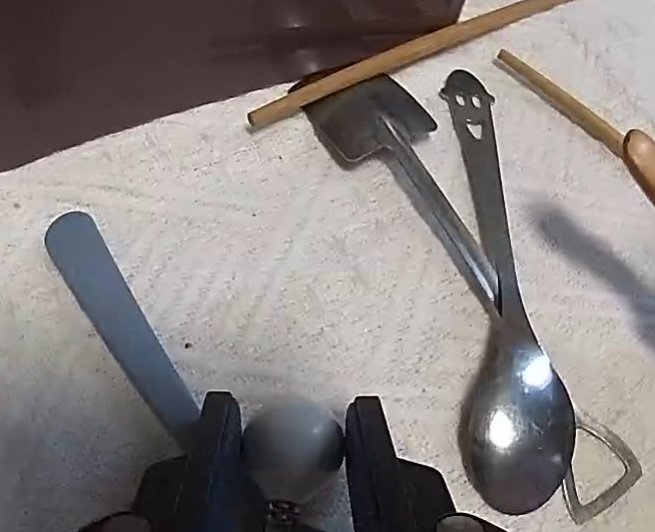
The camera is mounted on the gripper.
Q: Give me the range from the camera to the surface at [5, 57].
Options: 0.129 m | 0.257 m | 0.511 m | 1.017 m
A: 0.129 m
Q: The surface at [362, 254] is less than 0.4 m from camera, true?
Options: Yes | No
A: Yes
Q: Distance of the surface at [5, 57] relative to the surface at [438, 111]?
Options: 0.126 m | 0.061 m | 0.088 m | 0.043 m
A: 0.126 m
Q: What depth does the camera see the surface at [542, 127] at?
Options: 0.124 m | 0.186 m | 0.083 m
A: 0.186 m
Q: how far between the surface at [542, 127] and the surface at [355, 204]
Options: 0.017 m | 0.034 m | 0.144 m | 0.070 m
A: 0.070 m
